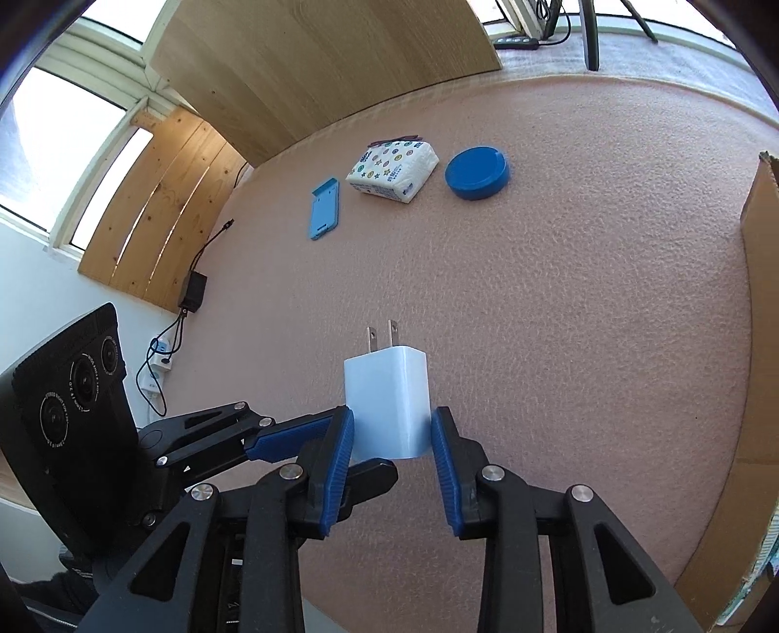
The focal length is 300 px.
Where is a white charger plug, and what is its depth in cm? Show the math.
Position in the image: (385, 383)
Edges: (345, 393), (428, 387)
Apparent size = sqrt((428 - 345)^2 + (393 - 387)^2) = 83 px
Real size ≈ 3.6 cm
Distance from the camera = focal length * real size / apparent size = 300 * 3.6 / 83 = 13.0 cm
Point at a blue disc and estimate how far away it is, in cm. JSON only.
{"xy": [477, 172], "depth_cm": 18.9}
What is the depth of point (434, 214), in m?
0.22
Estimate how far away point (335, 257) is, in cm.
26.8
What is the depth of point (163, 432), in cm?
12.6
